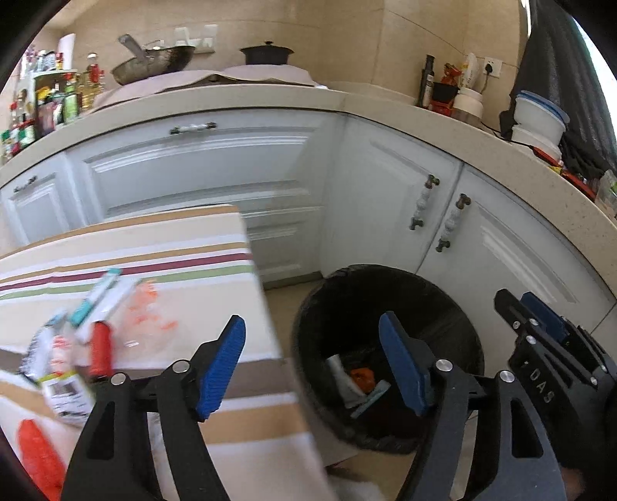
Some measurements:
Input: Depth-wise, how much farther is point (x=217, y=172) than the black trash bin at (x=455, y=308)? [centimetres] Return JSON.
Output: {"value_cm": 25}
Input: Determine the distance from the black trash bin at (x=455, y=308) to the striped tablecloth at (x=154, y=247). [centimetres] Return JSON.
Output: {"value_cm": 43}
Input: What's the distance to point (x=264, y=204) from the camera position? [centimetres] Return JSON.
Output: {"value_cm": 69}
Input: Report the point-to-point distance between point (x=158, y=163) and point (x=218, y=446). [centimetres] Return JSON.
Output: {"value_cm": 62}
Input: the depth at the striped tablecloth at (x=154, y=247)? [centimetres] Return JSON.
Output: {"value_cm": 24}
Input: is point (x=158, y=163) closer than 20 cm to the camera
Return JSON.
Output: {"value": false}
